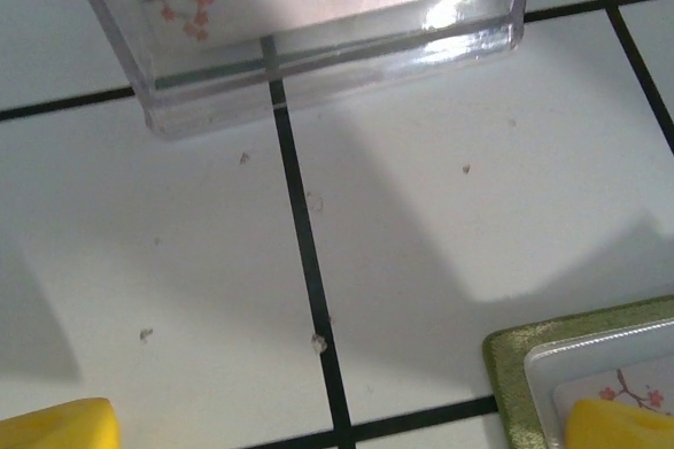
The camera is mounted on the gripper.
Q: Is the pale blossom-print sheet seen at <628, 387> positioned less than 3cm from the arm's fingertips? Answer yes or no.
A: No.
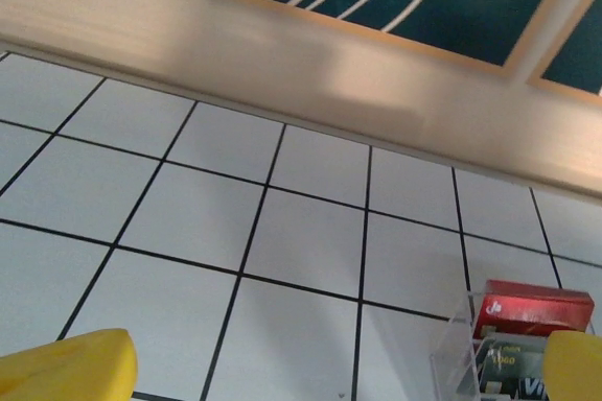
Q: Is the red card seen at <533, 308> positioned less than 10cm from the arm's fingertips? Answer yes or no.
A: No.
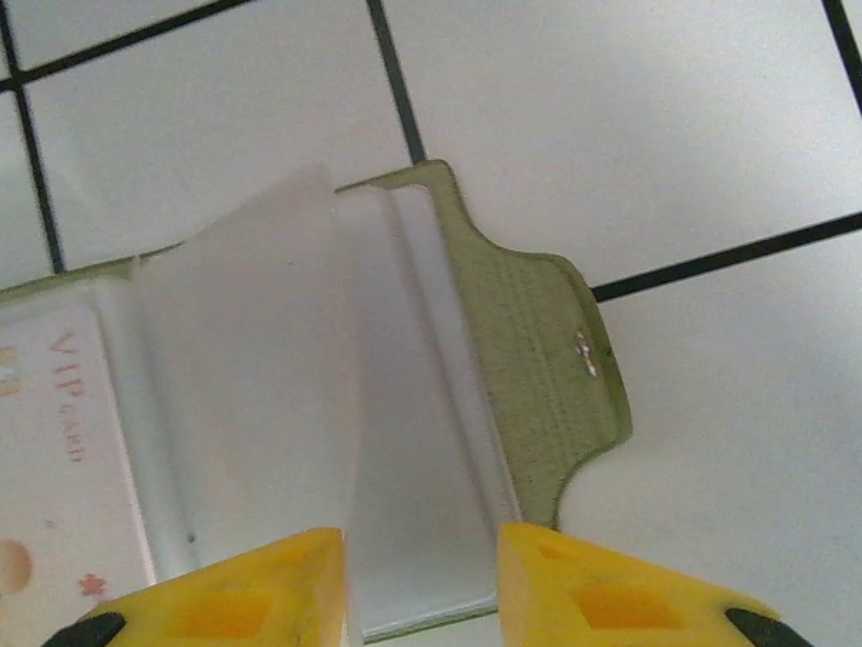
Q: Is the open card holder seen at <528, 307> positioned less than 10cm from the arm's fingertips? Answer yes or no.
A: Yes.
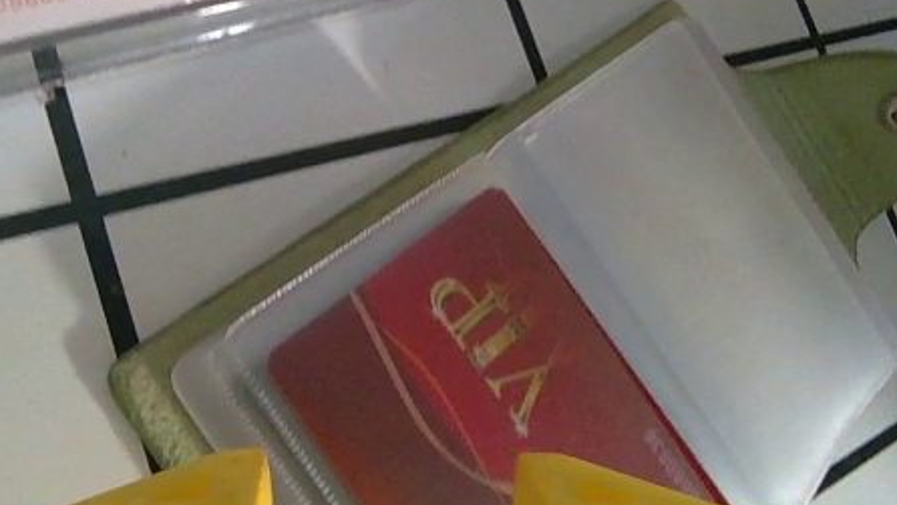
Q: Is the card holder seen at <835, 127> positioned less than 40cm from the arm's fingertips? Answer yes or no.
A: Yes.
